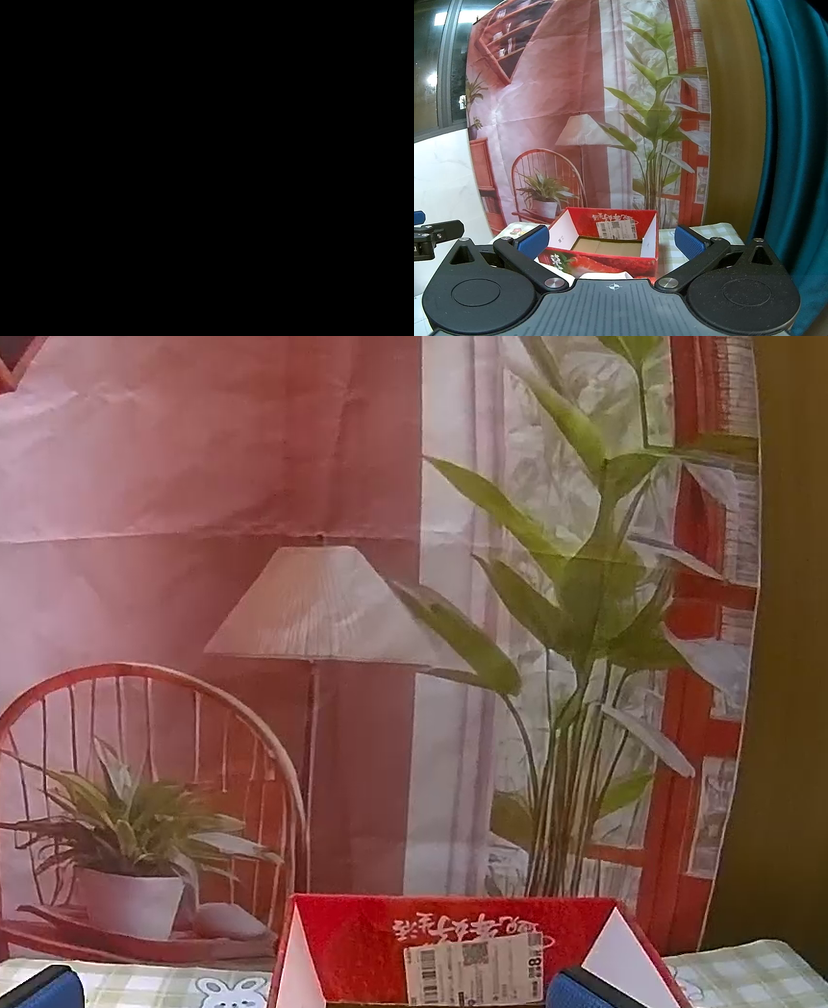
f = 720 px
**Question:** Distance of the white shipping label at (477, 966) from the lens?
**Answer:** around 62.2cm

**Question:** The hanging printed cloth at (182, 539) is how far from the camera?
**Answer:** around 72.9cm

**Question:** how far away is the spot at (548, 697) from the camera in this shot
**Answer:** around 76.9cm

**Question:** How distant is the hanging printed cloth at (182, 539) from the white shipping label at (477, 966)?
**Answer:** around 52.1cm

**Question:** Say the depth of the spot at (499, 500).
**Answer:** around 73.7cm

**Question:** Where along the depth axis is the spot at (678, 780), counting from the camera?
**Answer:** around 78.8cm

**Question:** Give the 3D distance separating the spot at (678, 780) and the spot at (771, 413).
**Answer:** around 45.9cm

**Question:** What distance separates the spot at (771, 413) from the camera?
**Answer:** around 76.0cm

